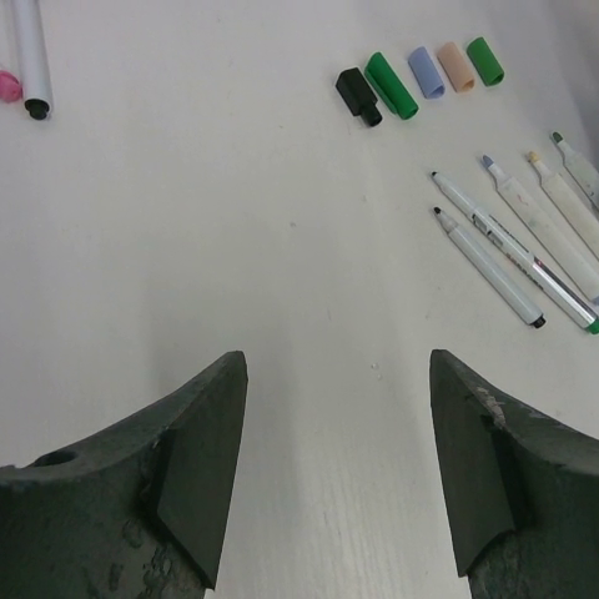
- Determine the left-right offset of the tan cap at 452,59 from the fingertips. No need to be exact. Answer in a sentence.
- I'd say 7 cm to the right.
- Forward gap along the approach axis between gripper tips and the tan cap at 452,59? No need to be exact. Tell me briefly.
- Approximately 23 cm.
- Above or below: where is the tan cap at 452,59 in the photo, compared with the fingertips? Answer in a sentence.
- In the photo, the tan cap at 452,59 is above the fingertips.
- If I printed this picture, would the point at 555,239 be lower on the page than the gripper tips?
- No.
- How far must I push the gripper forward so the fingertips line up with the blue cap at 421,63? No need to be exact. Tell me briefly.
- Close to 22 cm.
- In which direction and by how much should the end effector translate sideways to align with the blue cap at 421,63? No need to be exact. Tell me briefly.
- Roughly 5 cm to the right.
